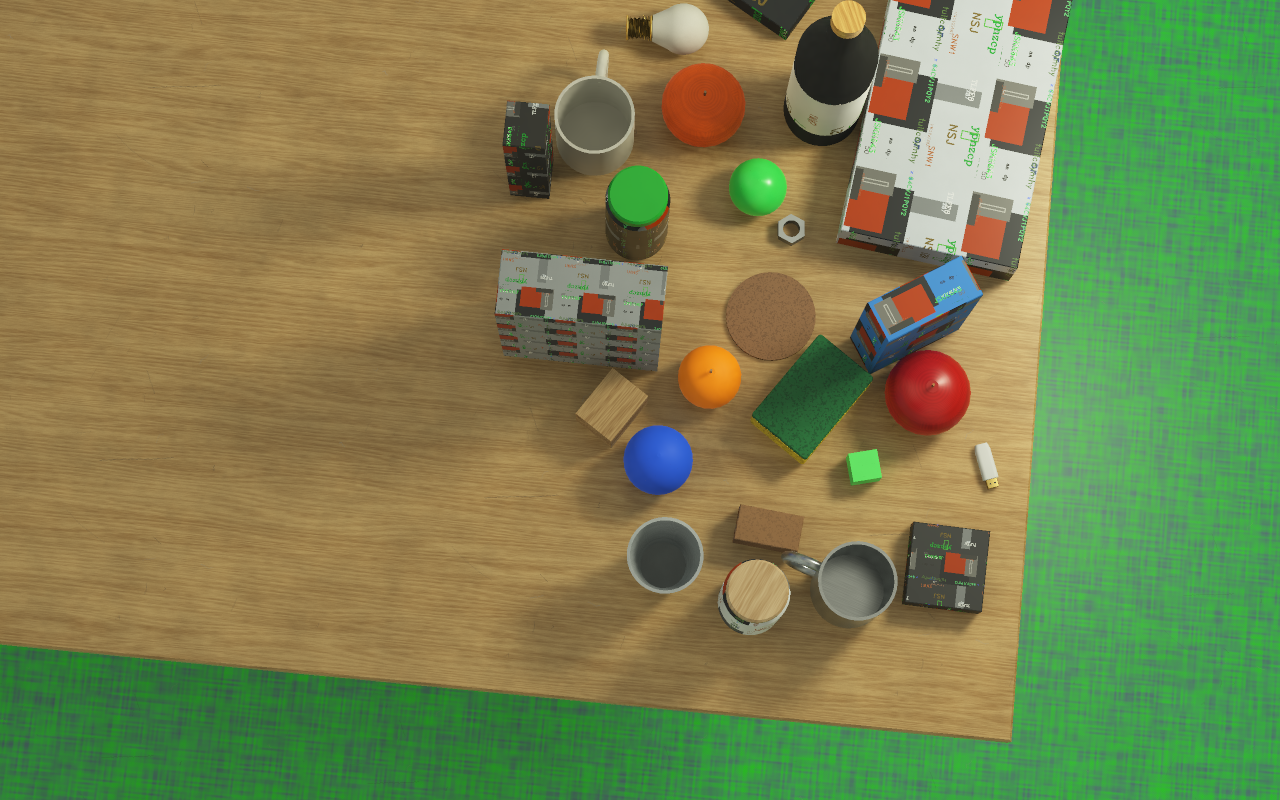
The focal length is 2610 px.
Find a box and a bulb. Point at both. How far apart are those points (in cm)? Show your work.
Box: at (946, 567), depth ~ 249.5 cm
Bulb: at (672, 29), depth ~ 255.8 cm
Offset across the image ~ 58.5 cm
Depth offset = 255.8 - 249.5 = 6.3 cm
Total distance = sqrt(offset across the image**2 + depth offset**2) = sqrt(58.5**2 + 6.3**2) = 58.8 cm
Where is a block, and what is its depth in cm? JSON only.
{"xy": [863, 467], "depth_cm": 251.0}
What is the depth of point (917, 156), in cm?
252.9
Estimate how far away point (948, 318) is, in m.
2.432
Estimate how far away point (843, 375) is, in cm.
251.1
